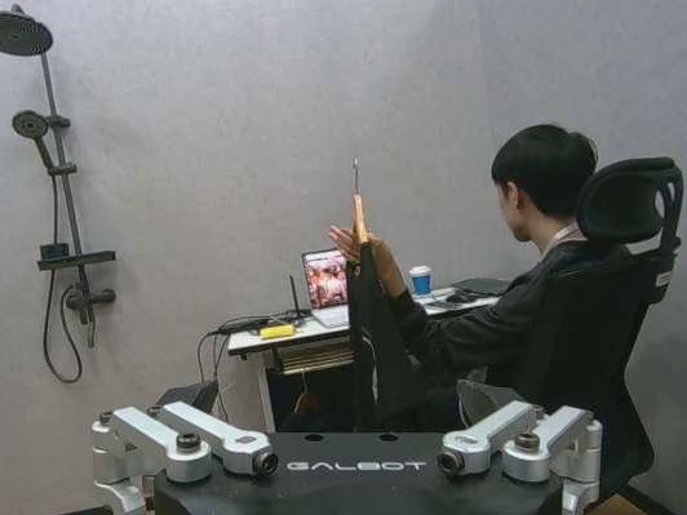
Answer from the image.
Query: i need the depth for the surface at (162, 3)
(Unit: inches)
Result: 80.1 inches
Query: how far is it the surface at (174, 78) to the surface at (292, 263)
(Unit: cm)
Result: 90.7 centimetres
